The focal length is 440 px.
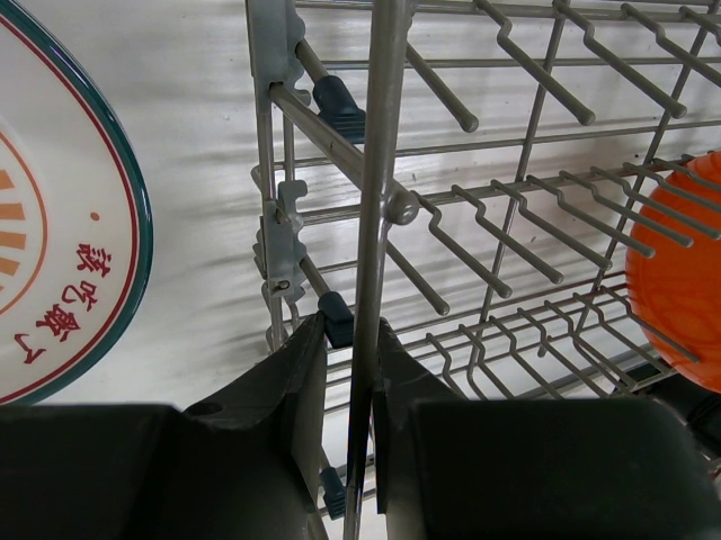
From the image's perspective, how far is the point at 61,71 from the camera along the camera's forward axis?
0.147m

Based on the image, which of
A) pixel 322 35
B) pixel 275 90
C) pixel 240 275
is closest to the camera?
pixel 275 90

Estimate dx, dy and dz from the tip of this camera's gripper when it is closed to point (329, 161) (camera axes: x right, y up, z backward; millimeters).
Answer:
(-12, 75, -75)

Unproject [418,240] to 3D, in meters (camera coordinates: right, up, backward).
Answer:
(0.036, 0.024, -0.288)

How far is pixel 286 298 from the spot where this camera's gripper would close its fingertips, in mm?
31

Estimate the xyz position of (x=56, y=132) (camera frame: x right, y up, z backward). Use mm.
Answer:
(-112, 53, -159)

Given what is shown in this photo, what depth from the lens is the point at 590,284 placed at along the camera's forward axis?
0.408 metres

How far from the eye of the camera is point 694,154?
35.9 cm

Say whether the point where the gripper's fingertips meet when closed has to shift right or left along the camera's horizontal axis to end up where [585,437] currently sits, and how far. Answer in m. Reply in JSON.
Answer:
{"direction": "right", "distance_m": 0.022}

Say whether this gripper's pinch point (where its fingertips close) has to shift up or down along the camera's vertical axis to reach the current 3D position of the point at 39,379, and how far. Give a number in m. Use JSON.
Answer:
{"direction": "down", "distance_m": 0.031}

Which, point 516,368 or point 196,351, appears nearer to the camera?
point 196,351

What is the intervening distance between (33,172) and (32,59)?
42 mm

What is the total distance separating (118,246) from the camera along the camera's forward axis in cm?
18.4

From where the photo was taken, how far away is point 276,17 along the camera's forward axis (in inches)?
4.62

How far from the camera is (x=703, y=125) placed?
0.342 meters

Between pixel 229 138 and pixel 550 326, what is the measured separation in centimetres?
34.2

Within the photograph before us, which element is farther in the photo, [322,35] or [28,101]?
[322,35]

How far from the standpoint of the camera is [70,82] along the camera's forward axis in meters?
0.150

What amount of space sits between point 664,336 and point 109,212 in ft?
1.089

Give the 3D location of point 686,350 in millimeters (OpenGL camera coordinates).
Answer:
(210, -48, -284)

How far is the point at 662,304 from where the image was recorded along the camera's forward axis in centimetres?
29.0

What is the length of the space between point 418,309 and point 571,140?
157 mm

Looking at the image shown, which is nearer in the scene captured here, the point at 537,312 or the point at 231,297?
the point at 231,297

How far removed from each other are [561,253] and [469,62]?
0.636 feet

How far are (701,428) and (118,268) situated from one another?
24.15 inches

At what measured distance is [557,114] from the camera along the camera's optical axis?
27.5 centimetres

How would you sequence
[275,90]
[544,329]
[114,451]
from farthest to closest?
[544,329], [275,90], [114,451]
